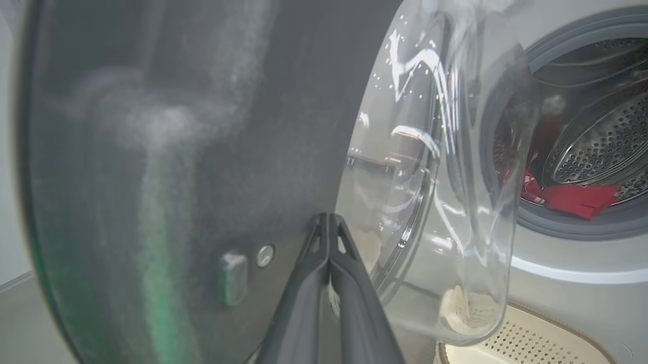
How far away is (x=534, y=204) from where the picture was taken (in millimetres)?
429

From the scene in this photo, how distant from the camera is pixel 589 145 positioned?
37.9 centimetres

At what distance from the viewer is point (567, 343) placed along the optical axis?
1.355ft

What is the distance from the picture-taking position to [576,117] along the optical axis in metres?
0.369

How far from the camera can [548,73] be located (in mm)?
335
